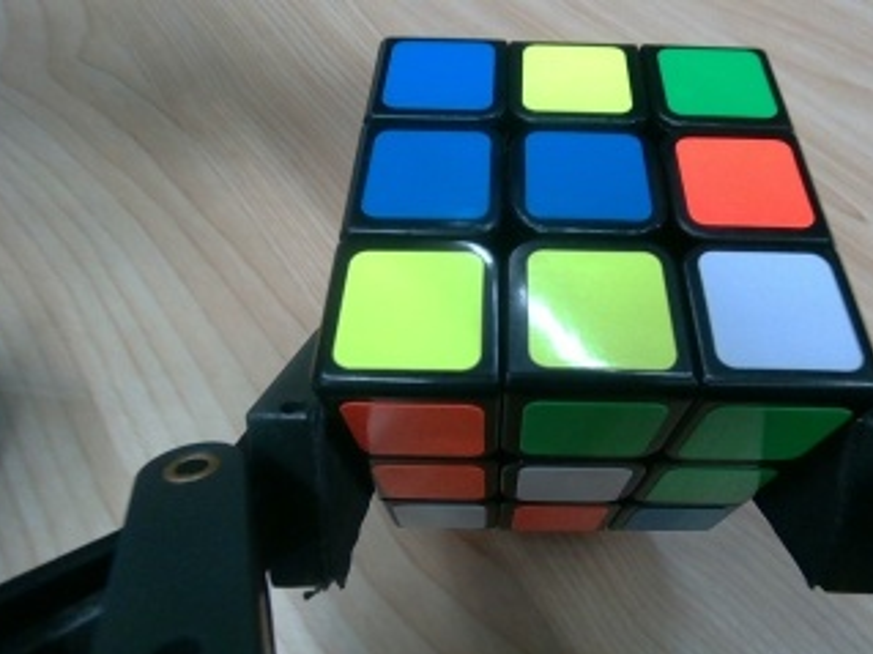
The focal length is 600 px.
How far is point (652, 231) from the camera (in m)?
0.06
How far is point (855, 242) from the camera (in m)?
0.18
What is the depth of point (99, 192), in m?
0.17
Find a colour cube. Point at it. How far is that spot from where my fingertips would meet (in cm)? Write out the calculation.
Where the fingertips would meet: at (541, 362), depth ≈ 11.2 cm
Colour cube: at (595, 346), depth ≈ 5.3 cm
Ahead = object depth - fingertip depth = 5.3 - 11.2 = -5.9 cm
Right of the fingertips ≈ 0.0 cm
Down from the fingertips ≈ -0.5 cm
Straight-line distance = √(ahead² + right² + down²) = √((-5.9)² + 0.0² + (-0.5)²) = 5.9 cm
